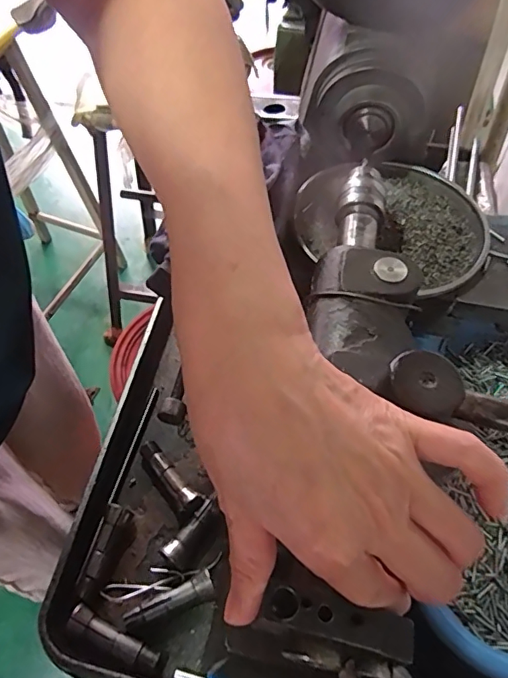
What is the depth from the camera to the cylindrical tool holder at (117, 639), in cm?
39.1
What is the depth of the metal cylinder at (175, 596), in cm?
40.4
